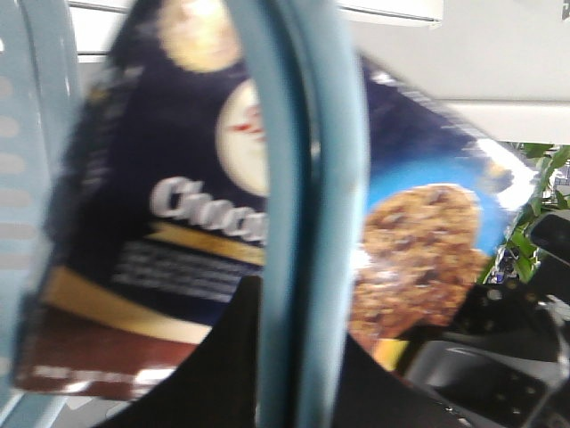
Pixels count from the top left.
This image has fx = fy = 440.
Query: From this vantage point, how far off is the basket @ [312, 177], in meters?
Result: 0.078 m
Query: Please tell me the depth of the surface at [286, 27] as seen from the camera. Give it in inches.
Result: 2.9 in
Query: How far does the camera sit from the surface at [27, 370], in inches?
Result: 5.0 in
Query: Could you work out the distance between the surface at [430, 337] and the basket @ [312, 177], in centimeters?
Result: 14.1 cm
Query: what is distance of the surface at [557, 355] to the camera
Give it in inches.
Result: 7.1 in
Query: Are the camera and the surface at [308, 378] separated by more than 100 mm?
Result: No
